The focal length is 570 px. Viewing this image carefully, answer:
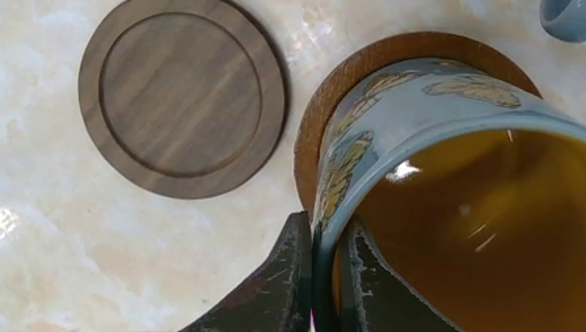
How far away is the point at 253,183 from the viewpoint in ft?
0.84

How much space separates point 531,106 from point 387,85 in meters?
0.06

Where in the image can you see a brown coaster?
(380, 63)

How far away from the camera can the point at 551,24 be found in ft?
0.54

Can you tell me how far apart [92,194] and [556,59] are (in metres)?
0.21

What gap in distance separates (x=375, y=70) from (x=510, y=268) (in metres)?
0.10

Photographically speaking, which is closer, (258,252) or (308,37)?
(308,37)

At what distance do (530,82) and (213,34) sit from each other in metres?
0.13

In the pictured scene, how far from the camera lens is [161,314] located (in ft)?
0.91

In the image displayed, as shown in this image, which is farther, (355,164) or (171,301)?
(171,301)

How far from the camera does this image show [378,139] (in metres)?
0.13

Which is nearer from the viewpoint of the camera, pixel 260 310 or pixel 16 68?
pixel 260 310

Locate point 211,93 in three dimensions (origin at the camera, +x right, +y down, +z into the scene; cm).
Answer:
(-3.4, -3.1, 24.3)

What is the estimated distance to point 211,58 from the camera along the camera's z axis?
23.9 centimetres

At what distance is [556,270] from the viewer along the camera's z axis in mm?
157

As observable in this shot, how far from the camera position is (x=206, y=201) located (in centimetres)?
26.1

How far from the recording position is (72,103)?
0.26 metres

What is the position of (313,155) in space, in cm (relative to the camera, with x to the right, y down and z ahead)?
(0.9, -0.4, 23.8)
